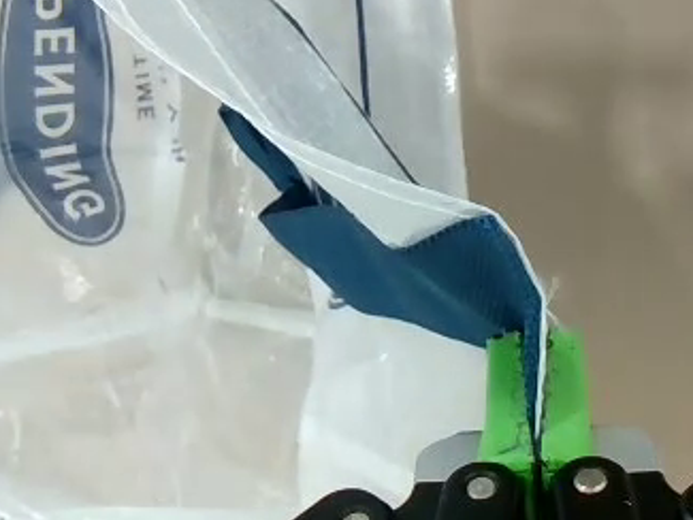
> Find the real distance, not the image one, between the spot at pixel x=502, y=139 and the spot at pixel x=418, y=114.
About 4.5 centimeters.
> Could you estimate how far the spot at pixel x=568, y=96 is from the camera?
About 34.1 centimeters.
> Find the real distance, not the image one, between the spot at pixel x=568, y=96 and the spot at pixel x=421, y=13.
About 7.9 centimeters.
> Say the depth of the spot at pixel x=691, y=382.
About 33.4 centimeters.
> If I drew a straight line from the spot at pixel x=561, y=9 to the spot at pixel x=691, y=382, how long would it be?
About 18.8 centimeters.
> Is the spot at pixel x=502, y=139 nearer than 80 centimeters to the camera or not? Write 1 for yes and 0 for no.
1
